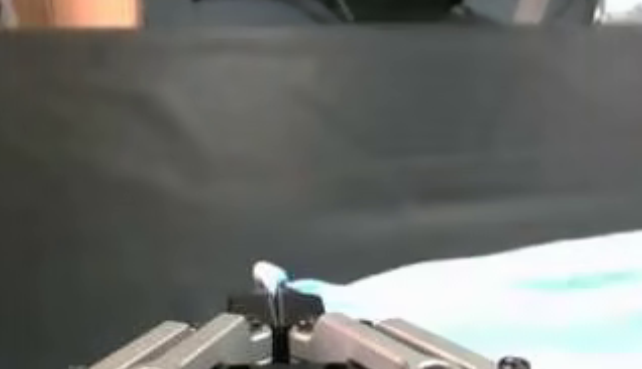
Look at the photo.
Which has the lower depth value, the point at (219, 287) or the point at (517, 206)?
The point at (219, 287).
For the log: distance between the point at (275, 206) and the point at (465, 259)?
~9.1 centimeters.
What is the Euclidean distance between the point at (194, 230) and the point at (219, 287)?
~3.5 centimeters.
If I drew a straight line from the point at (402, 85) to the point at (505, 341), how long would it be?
~19.8 centimeters.
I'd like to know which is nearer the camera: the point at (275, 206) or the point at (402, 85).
The point at (275, 206).
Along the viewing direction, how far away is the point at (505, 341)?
~27.9 centimeters.
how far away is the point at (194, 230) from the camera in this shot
~30.5 centimeters.
